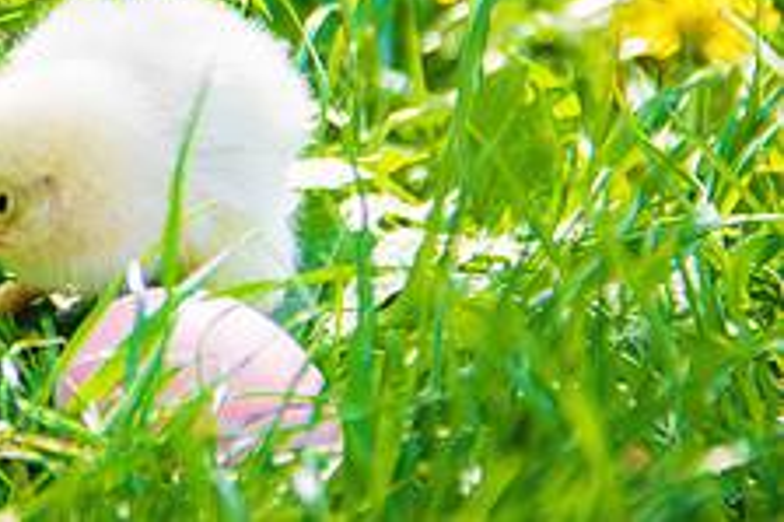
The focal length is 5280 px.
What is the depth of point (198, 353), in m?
1.132
